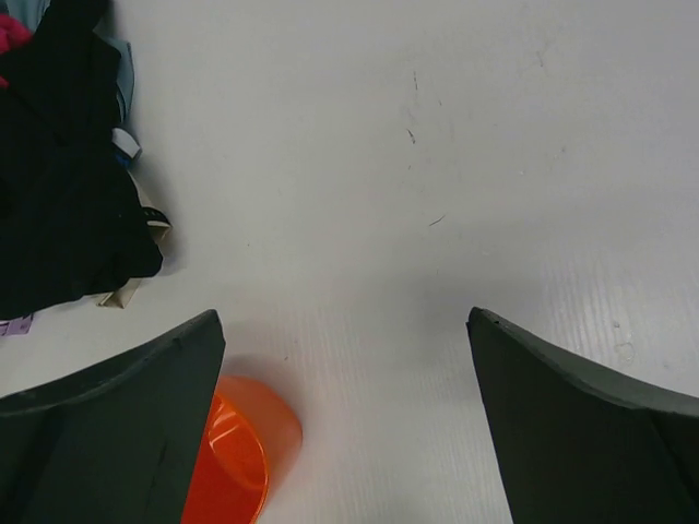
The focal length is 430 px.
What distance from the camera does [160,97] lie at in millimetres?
411

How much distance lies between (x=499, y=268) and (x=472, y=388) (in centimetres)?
8.4

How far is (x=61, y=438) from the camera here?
66mm

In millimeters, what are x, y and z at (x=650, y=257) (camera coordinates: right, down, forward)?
(184, -7, 258)

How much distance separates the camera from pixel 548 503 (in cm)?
9.1

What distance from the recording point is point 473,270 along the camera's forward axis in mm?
295

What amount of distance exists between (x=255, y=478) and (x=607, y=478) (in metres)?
0.322

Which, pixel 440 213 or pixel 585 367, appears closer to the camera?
pixel 585 367

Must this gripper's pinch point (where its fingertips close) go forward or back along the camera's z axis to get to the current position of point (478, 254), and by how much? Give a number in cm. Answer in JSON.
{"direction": "forward", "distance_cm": 14.5}

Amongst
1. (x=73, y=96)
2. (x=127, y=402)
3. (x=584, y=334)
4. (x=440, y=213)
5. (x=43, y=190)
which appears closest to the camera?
(x=127, y=402)

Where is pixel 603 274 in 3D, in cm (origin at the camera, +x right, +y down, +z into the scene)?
(15.9, 0.4, 26.7)

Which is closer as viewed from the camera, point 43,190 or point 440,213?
point 440,213

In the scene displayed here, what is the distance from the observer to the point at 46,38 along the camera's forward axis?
39.6 cm

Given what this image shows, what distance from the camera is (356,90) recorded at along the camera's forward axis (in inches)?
13.26

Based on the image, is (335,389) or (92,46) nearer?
(335,389)

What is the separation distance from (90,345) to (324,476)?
27.2 cm

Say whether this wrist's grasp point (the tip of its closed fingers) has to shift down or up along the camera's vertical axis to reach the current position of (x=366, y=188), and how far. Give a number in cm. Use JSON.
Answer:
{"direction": "up", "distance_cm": 7.9}

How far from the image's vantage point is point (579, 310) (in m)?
0.270

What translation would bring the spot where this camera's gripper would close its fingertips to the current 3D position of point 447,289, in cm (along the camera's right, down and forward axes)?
(6.9, -0.2, 15.1)

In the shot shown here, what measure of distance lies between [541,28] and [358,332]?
0.249 meters

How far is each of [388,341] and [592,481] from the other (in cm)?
24.0

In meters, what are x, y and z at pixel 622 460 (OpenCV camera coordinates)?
(0.043, 0.030, 0.066)

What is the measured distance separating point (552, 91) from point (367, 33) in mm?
149

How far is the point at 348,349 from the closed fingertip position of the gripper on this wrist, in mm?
179

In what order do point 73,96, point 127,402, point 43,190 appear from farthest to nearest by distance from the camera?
point 73,96
point 43,190
point 127,402

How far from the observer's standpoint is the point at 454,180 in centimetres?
30.4

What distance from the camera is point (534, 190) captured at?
28.4 centimetres
